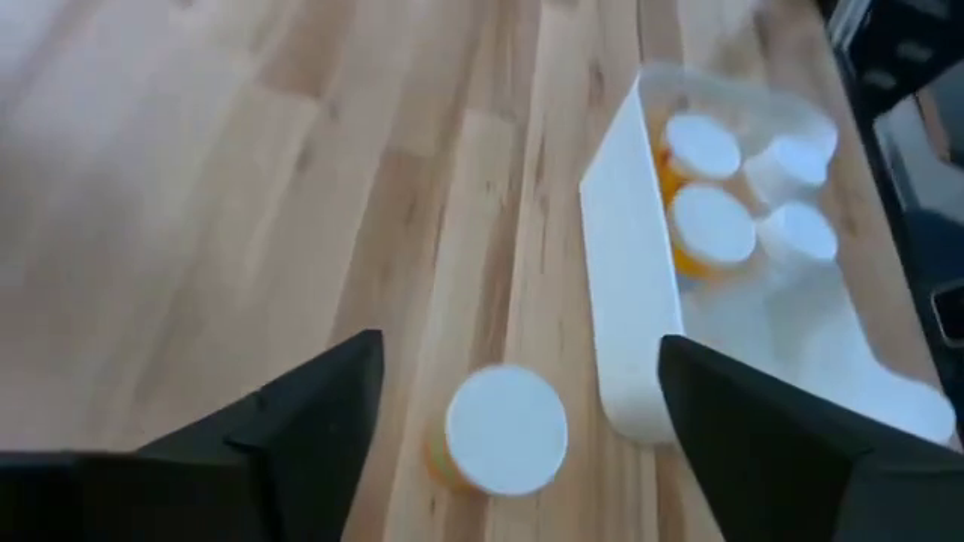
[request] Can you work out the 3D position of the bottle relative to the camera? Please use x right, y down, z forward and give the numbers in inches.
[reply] (0.3, 2.3, 7.1)
